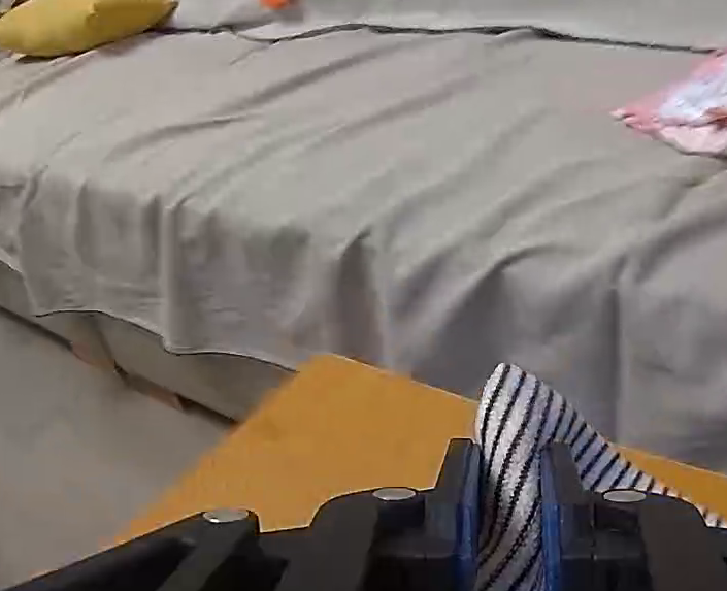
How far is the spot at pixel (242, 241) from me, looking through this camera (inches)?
about 31.2 inches
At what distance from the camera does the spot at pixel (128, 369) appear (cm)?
about 120.6 centimetres
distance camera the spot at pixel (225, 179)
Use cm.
about 84.0 centimetres
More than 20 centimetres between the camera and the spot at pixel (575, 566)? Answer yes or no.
no
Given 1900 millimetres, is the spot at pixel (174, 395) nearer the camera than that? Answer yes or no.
yes
